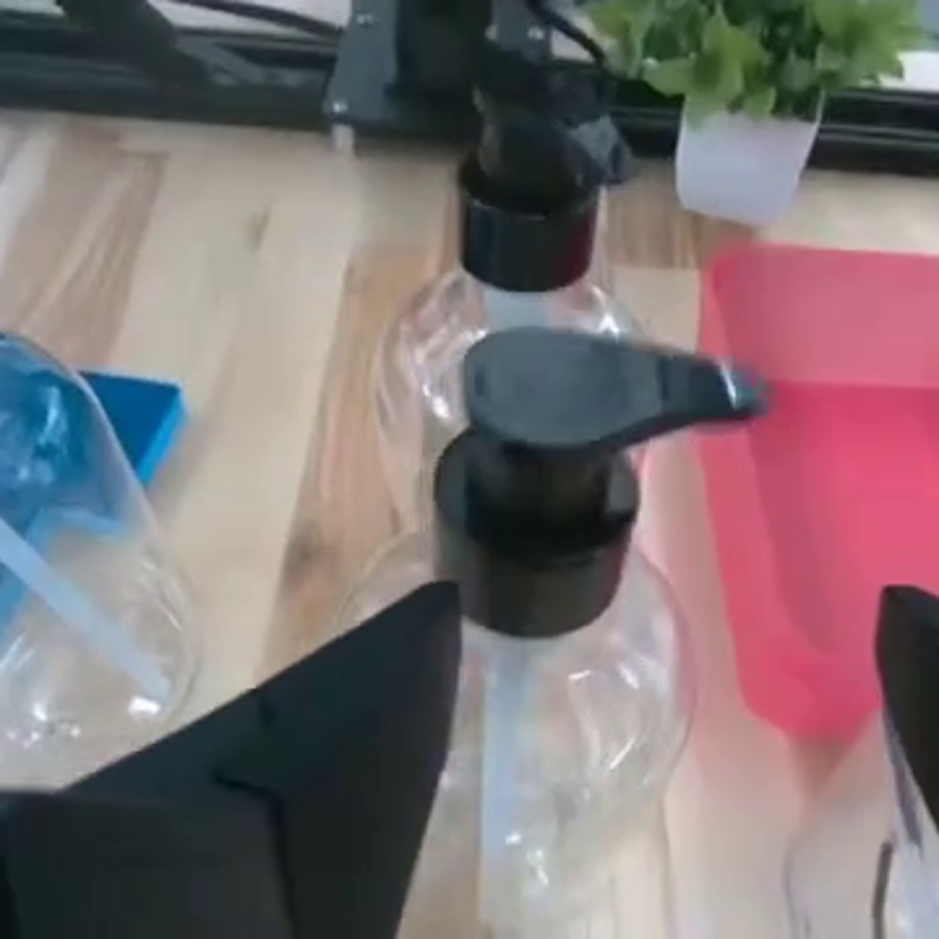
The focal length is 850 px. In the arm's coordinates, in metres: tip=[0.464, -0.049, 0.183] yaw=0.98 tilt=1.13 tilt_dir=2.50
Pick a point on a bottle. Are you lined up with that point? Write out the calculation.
Bottle: at (546, 598)
Going straight down, the gripper lands: below the picture
Offset right in the picture ≈ -0.014 m
Offset up in the picture ≈ 0.018 m
Picture right, in the arm's axes = (cos(yaw), sin(yaw)) = (cos(0.98), sin(0.98)) = (0.557, 0.830)
Picture up, in the arm's axes = (-sin(yaw), cos(yaw)) = (-0.830, 0.557)
Move = offset right × picture right + offset up × picture up = -0.014 × (0.557, 0.830) + 0.018 × (-0.830, 0.557) = (-0.023, -0.002) m
New position = tip + move = (0.464, -0.049) + (-0.023, -0.002) = (0.441, -0.051) m
Length of the move = √((-0.023)² + (-0.002)²) = 0.023 m
Lined up (within 0.02 m)? 0.023 ≥ 0.02, so no
